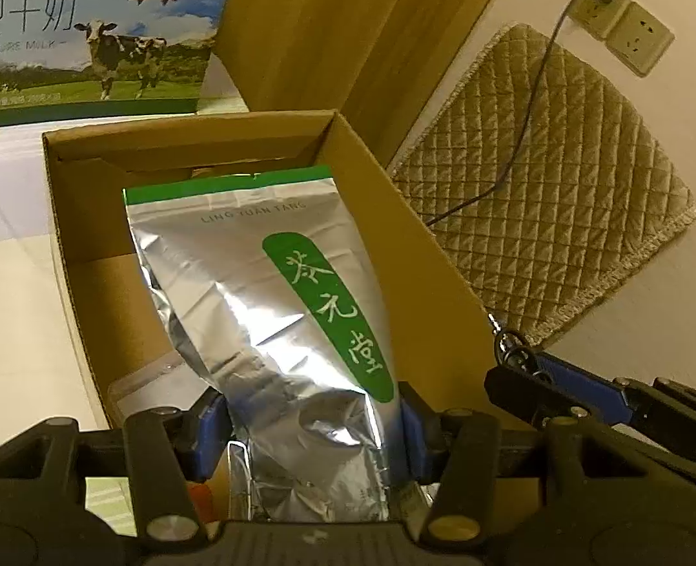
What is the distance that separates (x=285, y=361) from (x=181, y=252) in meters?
0.044

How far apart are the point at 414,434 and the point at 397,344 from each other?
240 mm

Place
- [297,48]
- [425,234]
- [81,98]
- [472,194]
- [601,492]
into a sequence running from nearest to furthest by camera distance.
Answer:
1. [601,492]
2. [425,234]
3. [81,98]
4. [297,48]
5. [472,194]

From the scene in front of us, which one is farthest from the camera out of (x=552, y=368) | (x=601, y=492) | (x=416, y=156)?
(x=416, y=156)

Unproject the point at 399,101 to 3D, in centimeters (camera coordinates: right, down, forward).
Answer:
(10.1, -34.1, 86.4)

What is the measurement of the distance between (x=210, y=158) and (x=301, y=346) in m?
0.228

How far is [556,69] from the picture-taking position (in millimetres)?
625

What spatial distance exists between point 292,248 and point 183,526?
0.094 meters

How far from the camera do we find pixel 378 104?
84.7cm

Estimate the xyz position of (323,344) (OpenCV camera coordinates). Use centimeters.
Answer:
(-0.6, 1.6, 12.4)

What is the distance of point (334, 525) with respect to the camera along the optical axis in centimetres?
6.2

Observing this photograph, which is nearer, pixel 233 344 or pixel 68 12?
pixel 233 344

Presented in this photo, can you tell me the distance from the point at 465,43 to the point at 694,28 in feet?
1.411

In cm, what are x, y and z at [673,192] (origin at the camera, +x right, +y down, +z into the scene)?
(43.1, -11.4, 52.1)

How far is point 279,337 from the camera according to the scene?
0.405 feet

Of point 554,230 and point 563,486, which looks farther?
point 554,230

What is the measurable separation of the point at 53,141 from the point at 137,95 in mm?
225

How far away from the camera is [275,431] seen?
121mm

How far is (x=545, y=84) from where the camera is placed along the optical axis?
25.34 inches

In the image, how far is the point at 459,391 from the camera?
1.014 ft

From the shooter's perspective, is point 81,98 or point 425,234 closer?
point 425,234

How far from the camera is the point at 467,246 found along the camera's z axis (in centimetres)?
79.4

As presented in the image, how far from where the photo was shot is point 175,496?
0.219 ft
